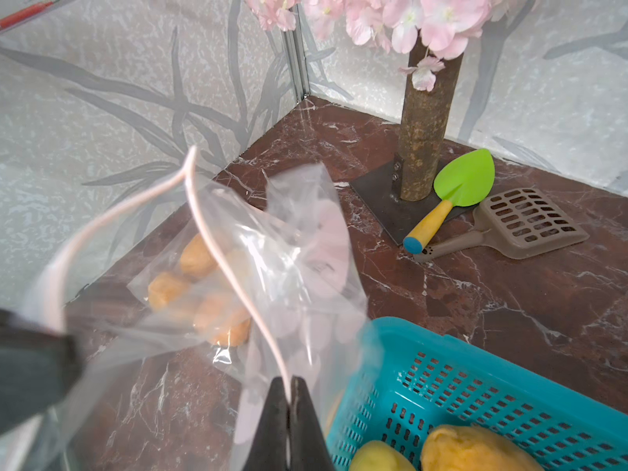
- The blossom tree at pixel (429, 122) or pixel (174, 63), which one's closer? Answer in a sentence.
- In the comparison between pixel (174, 63) and the blossom tree at pixel (429, 122), the closer to the camera is the blossom tree at pixel (429, 122).
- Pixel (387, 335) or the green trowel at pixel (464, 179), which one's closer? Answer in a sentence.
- In the comparison between the green trowel at pixel (464, 179) and pixel (387, 335), the closer to the camera is pixel (387, 335).
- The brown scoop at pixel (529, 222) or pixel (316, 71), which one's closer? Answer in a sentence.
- In the comparison between pixel (316, 71) and the brown scoop at pixel (529, 222), the closer to the camera is the brown scoop at pixel (529, 222).
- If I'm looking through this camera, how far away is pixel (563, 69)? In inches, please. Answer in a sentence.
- The estimated depth of pixel (563, 69) from the camera is 14.7 in.
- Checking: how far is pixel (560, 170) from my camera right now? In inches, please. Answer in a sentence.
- The distance from the camera to pixel (560, 170) is 17.5 in.
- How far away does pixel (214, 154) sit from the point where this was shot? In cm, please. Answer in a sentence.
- The camera is separated from pixel (214, 154) by 59.9 cm.
